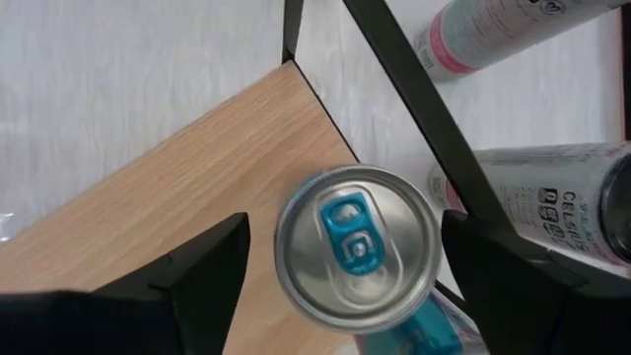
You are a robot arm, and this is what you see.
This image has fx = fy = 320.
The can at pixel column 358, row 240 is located 9 millimetres from the end effector's fingertips.
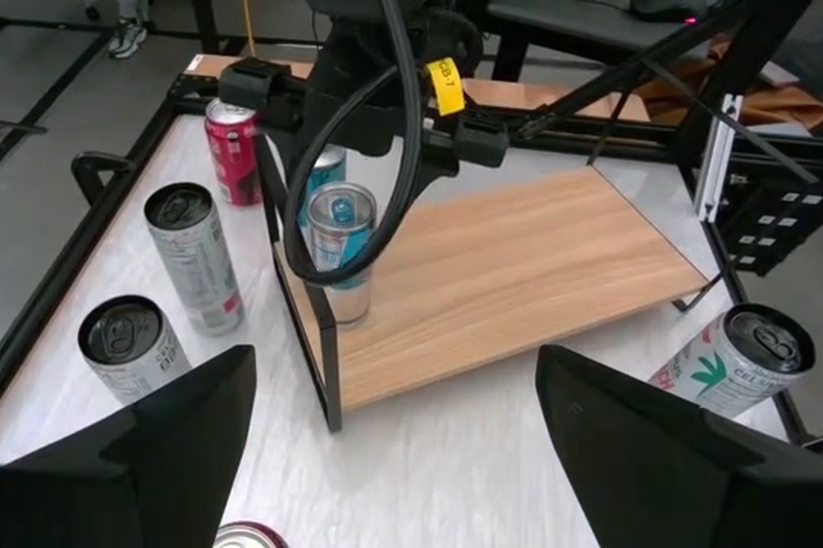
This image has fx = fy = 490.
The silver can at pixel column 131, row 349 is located 256 millimetres from the end effector's fingertips.
